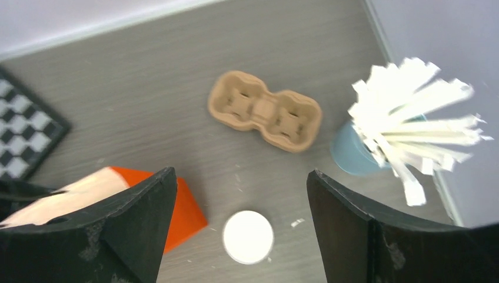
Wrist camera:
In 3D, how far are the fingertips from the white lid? approx. 0.348 meters
